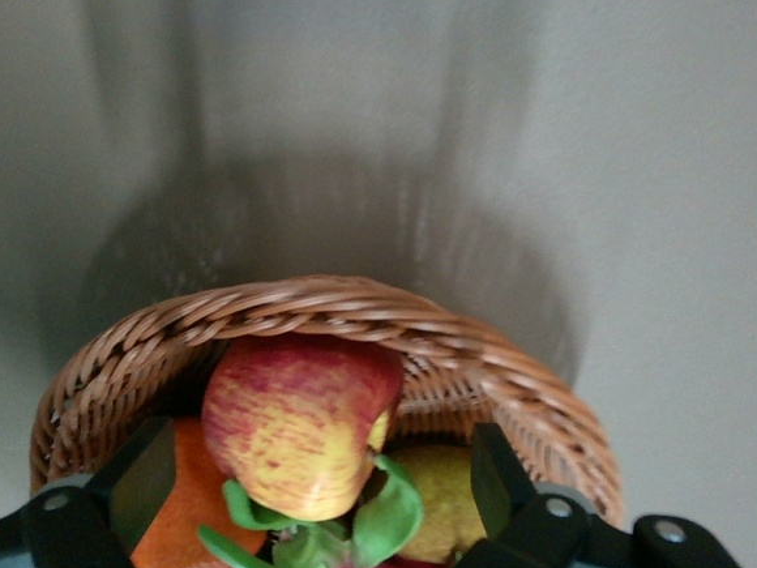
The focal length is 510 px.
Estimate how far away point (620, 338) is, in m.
0.232
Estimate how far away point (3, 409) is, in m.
0.270
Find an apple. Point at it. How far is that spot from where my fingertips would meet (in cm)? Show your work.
Where the fingertips would meet: at (323, 455), depth ≈ 16.4 cm
Apple: at (300, 423), depth ≈ 15.9 cm
Ahead = object depth − fingertip depth = 15.9 − 16.4 = -0.5 cm
Right of the fingertips ≈ -0.7 cm
Down from the fingertips ≈ -1.2 cm
Distance = √(ahead² + right² + down²) = √((-0.5)² + (-0.7)² + (-1.2)²) = 1.5 cm
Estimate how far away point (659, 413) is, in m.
0.251
